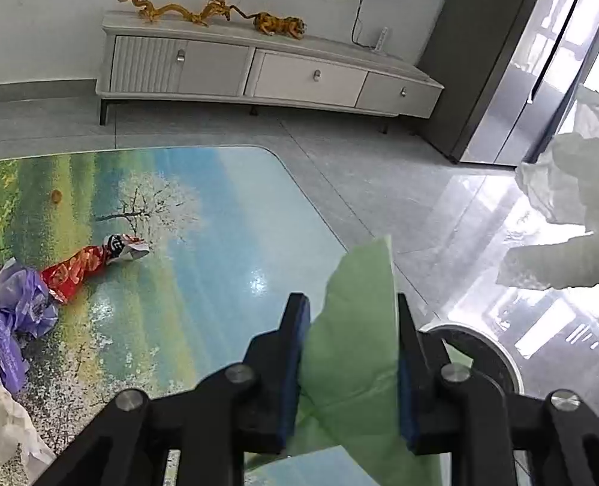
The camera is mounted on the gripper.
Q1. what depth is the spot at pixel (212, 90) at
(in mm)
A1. About 1444 mm.

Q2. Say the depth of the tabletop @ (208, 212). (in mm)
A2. Its depth is about 396 mm.

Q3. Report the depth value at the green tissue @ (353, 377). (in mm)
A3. The camera is 89 mm from the green tissue @ (353, 377).

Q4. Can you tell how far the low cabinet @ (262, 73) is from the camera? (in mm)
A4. 1492 mm or so.

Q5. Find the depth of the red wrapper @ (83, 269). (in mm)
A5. Its depth is about 271 mm.

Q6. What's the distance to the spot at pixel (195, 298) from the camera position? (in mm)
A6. The depth is 309 mm.

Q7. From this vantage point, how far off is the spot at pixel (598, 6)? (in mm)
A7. 1460 mm.

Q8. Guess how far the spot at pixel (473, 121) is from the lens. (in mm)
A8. Estimated at 1840 mm.

